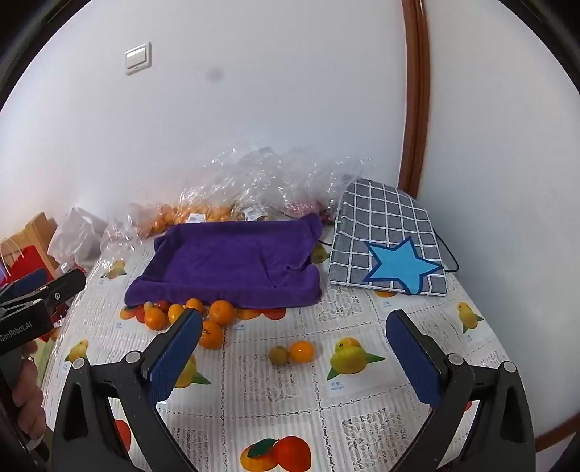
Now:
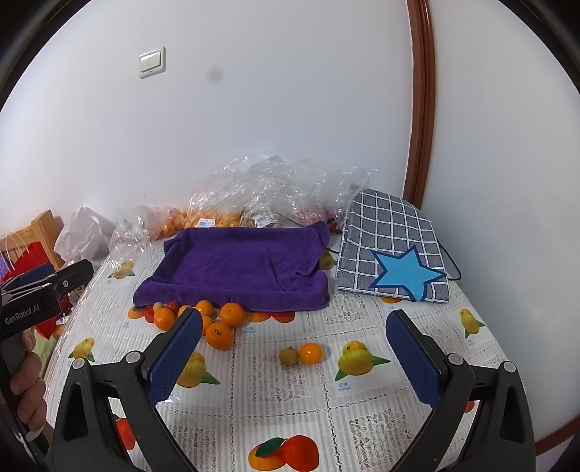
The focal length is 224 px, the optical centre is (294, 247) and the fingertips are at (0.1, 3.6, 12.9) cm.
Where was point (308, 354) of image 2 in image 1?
[299, 352]
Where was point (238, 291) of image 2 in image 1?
[228, 288]
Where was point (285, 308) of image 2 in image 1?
[276, 304]
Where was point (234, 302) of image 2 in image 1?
[223, 300]
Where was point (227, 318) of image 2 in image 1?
[216, 316]
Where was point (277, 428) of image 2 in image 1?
[269, 428]
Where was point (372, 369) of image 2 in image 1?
[366, 367]
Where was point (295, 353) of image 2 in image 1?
[285, 351]
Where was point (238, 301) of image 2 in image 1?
[228, 299]
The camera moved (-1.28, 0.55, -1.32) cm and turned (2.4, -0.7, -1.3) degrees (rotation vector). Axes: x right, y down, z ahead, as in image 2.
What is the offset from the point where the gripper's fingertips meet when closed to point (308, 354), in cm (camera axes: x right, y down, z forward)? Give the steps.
In image 1: (299, 352)
Lens distortion: too large to triangulate
Depth ≈ 27.9 cm
Right of the camera ≈ 2.0 cm
Down from the camera ≈ 14.5 cm
Offset = (right, down, depth) − fingertips = (2.0, 14.5, 27.9) − (0.1, 3.6, 12.9) = (1.9, 10.9, 15.0) cm
Between the fingers? no
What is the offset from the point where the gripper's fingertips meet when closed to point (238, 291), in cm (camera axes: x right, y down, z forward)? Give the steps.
In image 1: (228, 288)
Lens distortion: small
With the camera's turn undone = (228, 288) rotated by (-2.4, 0.7, 1.3) degrees = (229, 296)
Shift in x = 229 − 238 = -9 px, too small to triangulate
Depth ≈ 35.8 cm
Right of the camera ≈ -9.2 cm
Down from the camera ≈ 7.4 cm
Offset = (right, down, depth) − fingertips = (-9.2, 7.4, 35.8) − (0.1, 3.6, 12.9) = (-9.3, 3.8, 22.9) cm
Between the fingers? no
